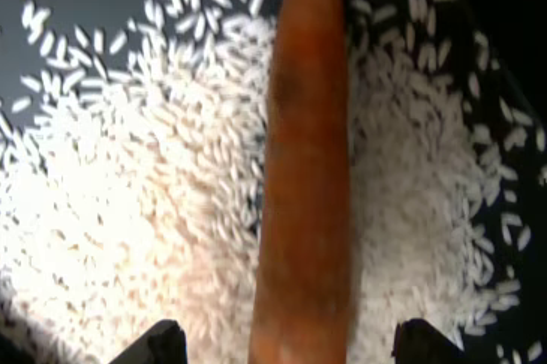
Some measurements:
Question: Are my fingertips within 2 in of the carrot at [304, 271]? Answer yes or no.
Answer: yes

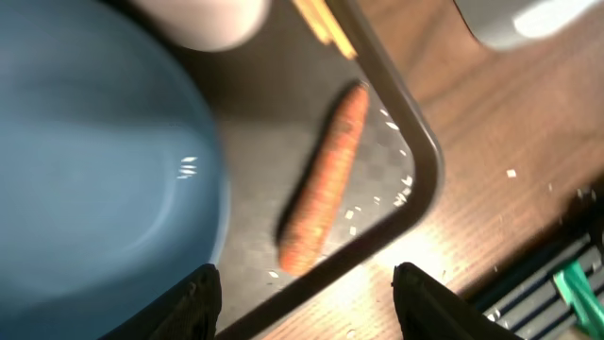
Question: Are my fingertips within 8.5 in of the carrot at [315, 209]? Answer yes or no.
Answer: yes

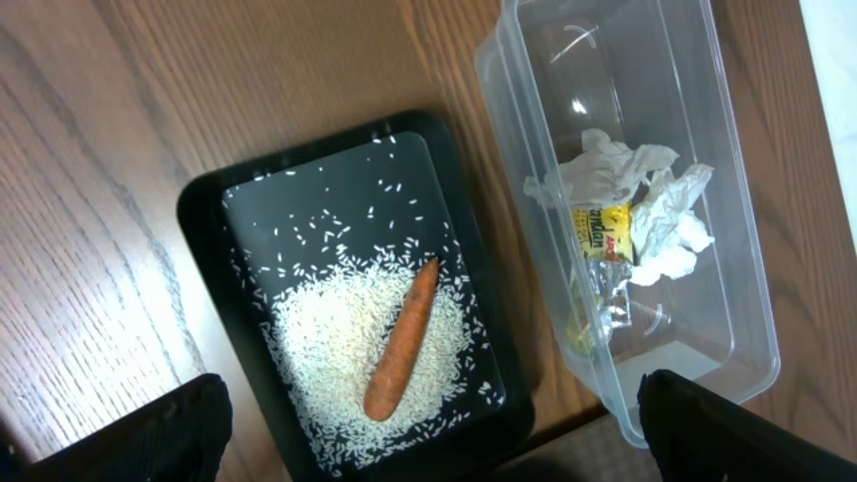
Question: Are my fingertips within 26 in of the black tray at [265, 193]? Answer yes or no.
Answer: yes

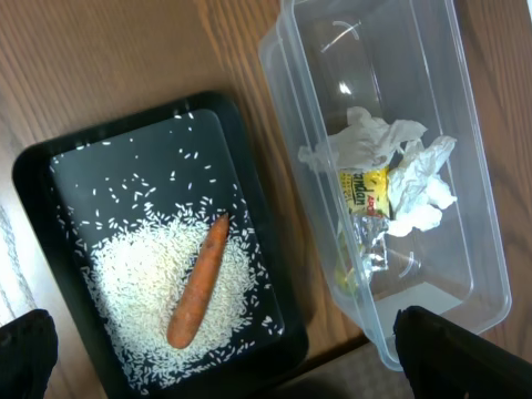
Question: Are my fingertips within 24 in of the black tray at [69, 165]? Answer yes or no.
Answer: yes

